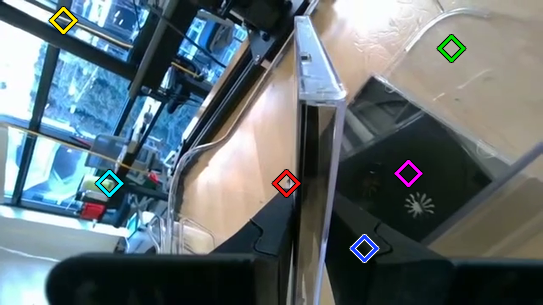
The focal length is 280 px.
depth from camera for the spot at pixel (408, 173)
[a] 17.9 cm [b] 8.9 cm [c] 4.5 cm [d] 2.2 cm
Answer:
a
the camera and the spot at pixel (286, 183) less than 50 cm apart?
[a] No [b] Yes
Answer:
b
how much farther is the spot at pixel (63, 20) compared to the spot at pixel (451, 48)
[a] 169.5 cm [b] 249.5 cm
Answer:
b
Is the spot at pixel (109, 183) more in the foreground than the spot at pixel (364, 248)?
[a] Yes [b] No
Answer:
b
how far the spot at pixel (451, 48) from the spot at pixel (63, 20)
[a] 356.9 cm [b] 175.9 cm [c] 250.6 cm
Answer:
a
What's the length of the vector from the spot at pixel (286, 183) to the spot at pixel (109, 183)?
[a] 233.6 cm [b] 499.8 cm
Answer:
a
